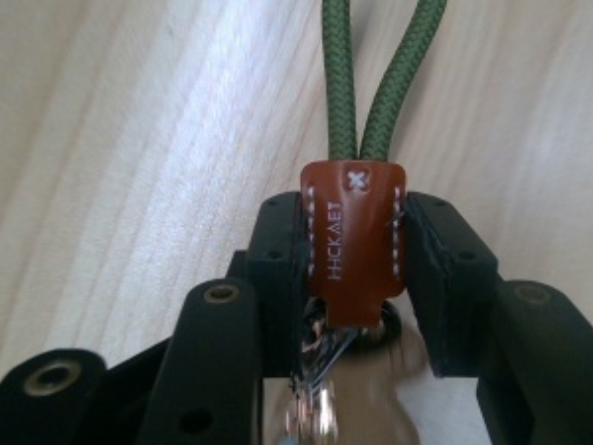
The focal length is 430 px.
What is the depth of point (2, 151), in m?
0.122
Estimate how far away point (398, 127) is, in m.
0.133
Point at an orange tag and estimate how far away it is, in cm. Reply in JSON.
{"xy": [352, 190], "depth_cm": 10.0}
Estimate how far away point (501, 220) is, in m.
0.136
